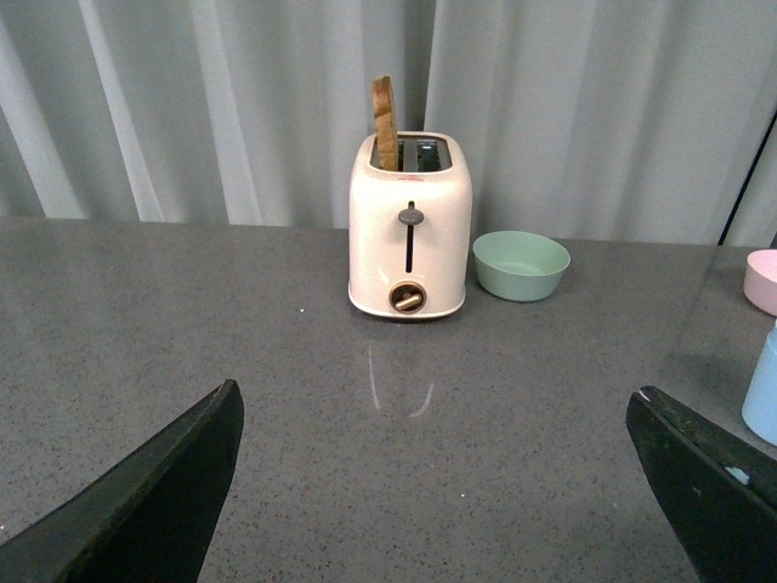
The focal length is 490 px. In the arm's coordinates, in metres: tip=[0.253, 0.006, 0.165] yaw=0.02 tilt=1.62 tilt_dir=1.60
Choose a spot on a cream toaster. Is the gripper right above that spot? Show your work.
Cream toaster: at (410, 213)
Where the gripper would land: below the image
Error right in the image ≈ 0.014 m
Error up in the image ≈ 0.362 m
Image right, in the arm's axes = (cos(yaw), sin(yaw)) = (cos(0.02), sin(0.02)) = (1.000, 0.020)
Image up, in the arm's axes = (-sin(yaw), cos(yaw)) = (-0.020, 1.000)
Move = error right · image right + error up · image up = 0.014 · (1.000, 0.020) + 0.362 · (-0.020, 1.000) = (0.007, 0.362) m
New position = tip + move = (0.253, 0.006) + (0.007, 0.362) = (0.260, 0.368) m
Length of the move = √(0.007² + 0.362²) = 0.362 m
Lined up (within 0.02 m)? 0.362 ≥ 0.02, so no
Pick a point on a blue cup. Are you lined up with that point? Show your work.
Blue cup: at (759, 409)
Where the gripper would land: below the image
Error right in the image ≈ 0.315 m
Error up in the image ≈ 0.243 m
Image right, in the arm's axes = (cos(yaw), sin(yaw)) = (cos(0.02), sin(0.02)) = (1.000, 0.020)
Image up, in the arm's axes = (-sin(yaw), cos(yaw)) = (-0.020, 1.000)
Move = error right · image right + error up · image up = 0.315 · (1.000, 0.020) + 0.243 · (-0.020, 1.000) = (0.310, 0.249) m
New position = tip + move = (0.253, 0.006) + (0.310, 0.249) = (0.563, 0.255) m
Length of the move = √(0.310² + 0.249²) = 0.398 m
Lined up (within 0.02 m)? 0.398 ≥ 0.02, so no
